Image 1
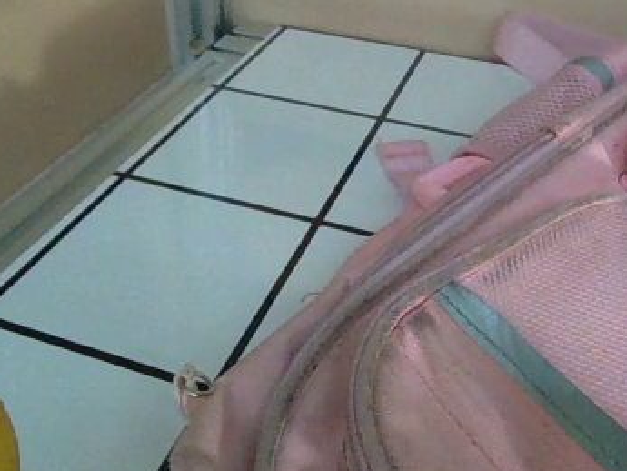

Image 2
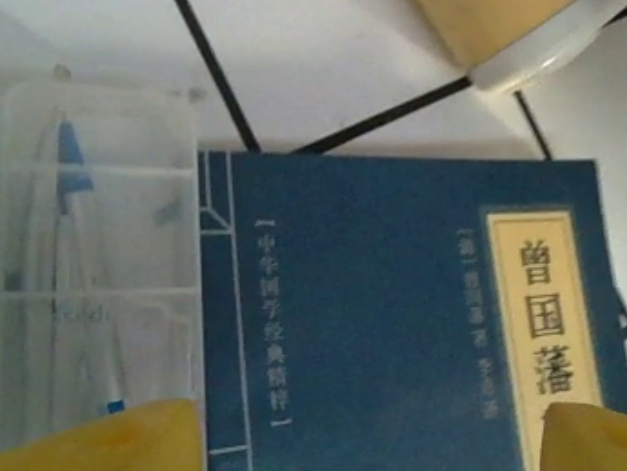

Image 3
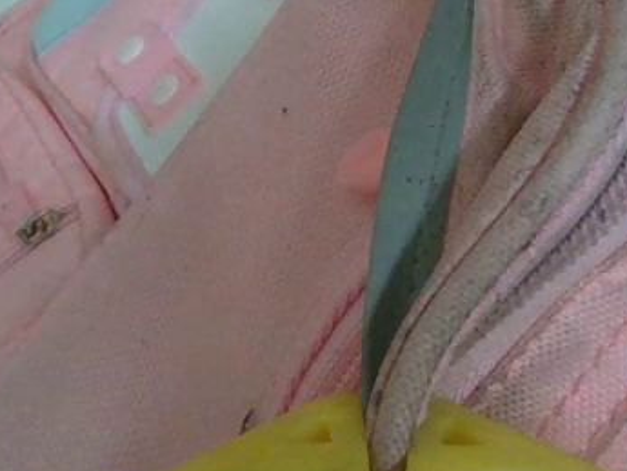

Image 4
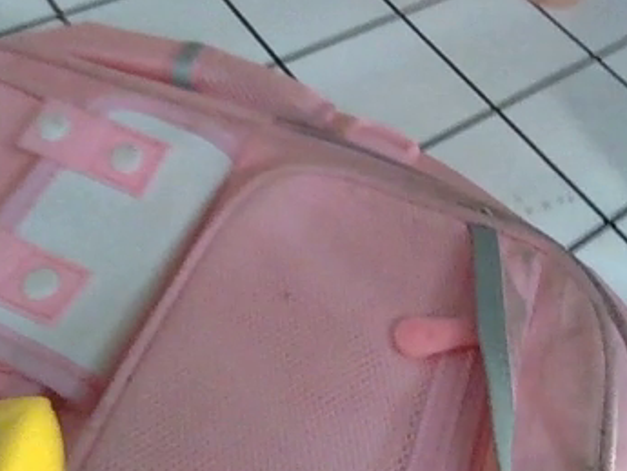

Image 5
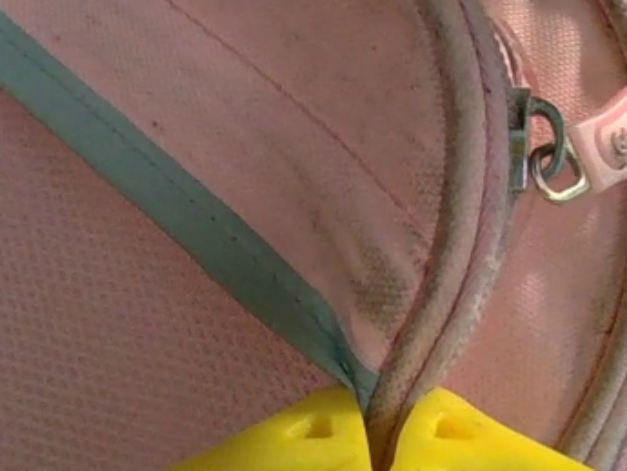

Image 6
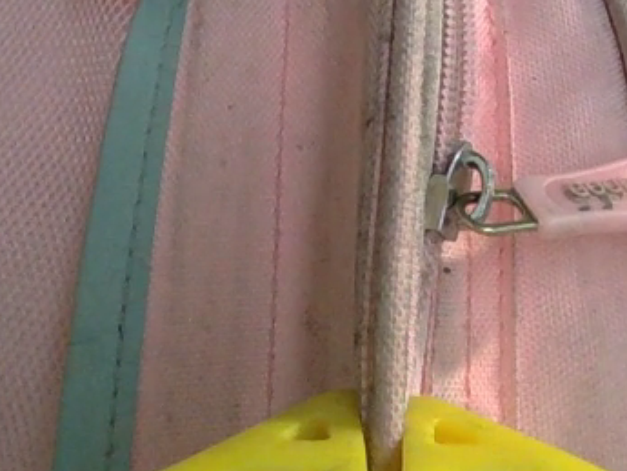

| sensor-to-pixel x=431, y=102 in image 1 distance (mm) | 413 |
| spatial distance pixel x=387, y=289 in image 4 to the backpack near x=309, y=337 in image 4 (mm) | 33 |
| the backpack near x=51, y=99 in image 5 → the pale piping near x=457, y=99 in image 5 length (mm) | 62 |
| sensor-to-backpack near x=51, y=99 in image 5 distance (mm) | 110 |
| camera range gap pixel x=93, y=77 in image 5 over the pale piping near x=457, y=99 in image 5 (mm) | 21 |
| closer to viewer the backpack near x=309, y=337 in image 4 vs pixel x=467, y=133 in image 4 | backpack near x=309, y=337 in image 4 |
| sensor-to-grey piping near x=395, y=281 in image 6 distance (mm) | 87 |
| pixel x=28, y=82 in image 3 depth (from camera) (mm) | 308 |
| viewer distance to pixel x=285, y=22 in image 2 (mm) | 202 |
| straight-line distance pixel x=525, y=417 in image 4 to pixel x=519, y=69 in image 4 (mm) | 308 |
